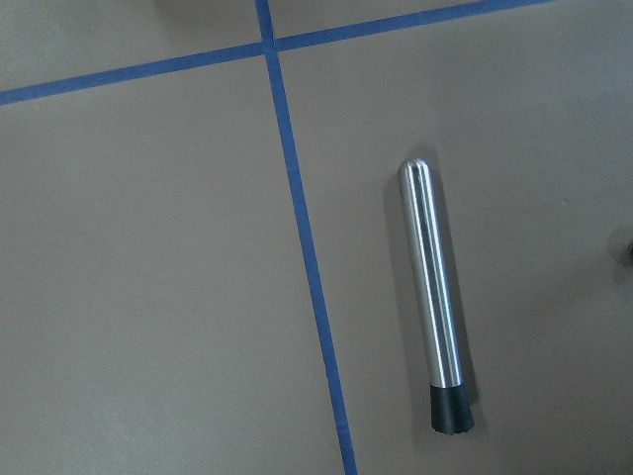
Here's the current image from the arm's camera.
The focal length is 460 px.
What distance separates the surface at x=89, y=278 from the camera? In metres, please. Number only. 0.360
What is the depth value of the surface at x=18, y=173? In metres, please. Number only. 0.354
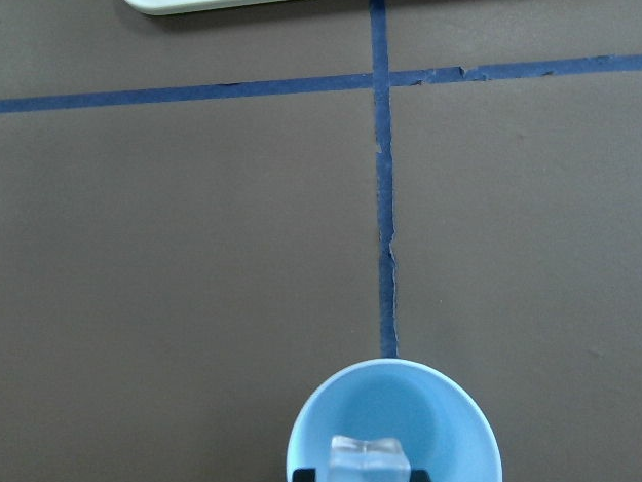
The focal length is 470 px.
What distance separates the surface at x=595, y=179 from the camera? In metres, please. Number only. 0.265
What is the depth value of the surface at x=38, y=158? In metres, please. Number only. 0.308
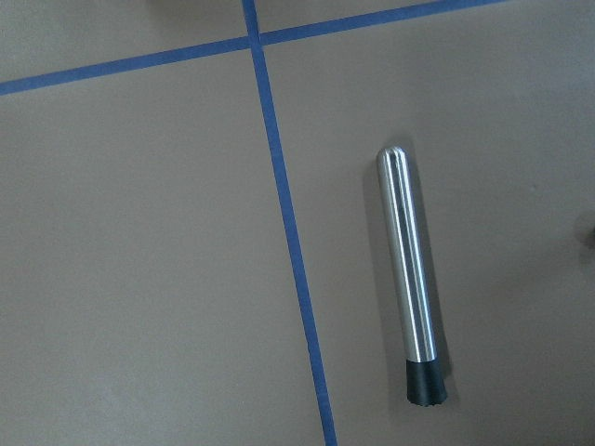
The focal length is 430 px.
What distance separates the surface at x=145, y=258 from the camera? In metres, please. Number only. 0.360
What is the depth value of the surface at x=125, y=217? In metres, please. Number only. 0.357
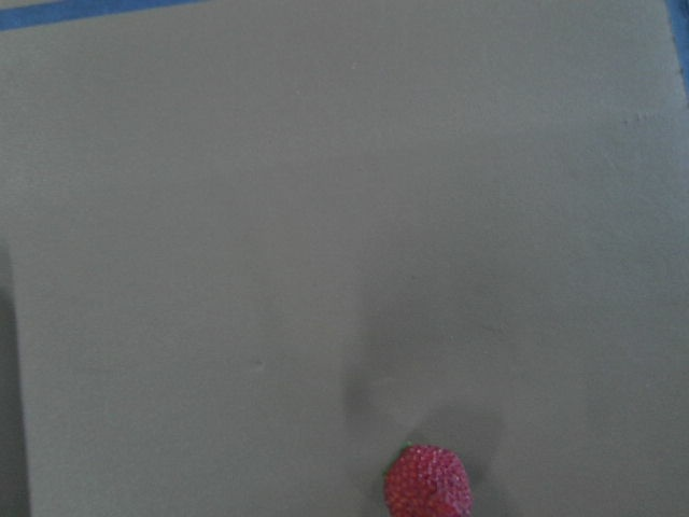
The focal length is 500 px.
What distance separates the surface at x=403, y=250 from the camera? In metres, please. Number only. 0.201
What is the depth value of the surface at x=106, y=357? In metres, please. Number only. 0.198
